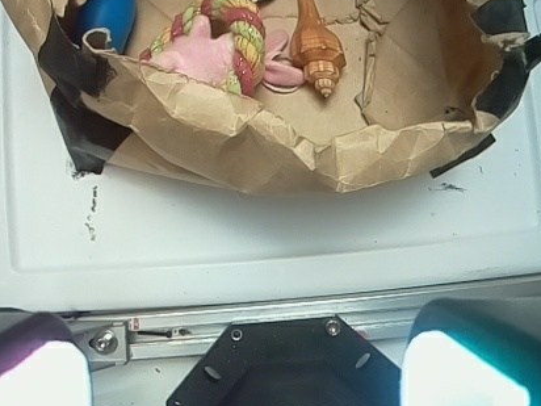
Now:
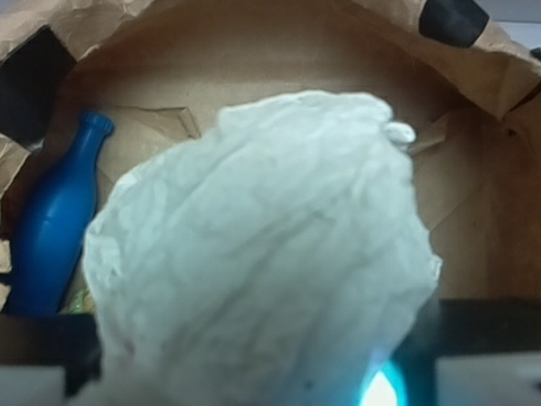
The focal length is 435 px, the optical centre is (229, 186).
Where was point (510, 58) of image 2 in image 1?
out of view
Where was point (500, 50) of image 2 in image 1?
out of view
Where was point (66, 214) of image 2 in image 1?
[113, 9]
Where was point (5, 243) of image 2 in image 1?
out of view
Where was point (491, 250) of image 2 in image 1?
[442, 27]
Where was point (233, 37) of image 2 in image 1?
out of view
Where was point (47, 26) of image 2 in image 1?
out of view
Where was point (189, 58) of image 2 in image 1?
out of view
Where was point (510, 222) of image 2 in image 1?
[452, 2]
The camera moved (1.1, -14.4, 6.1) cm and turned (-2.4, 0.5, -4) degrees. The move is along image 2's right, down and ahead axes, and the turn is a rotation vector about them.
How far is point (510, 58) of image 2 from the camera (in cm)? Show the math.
Same point in image 1: out of view, so can't triangulate
Depth by eye ~ 13.1 cm
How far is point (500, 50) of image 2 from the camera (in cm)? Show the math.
Same point in image 1: out of view, so can't triangulate
Depth by eye ~ 13.1 cm
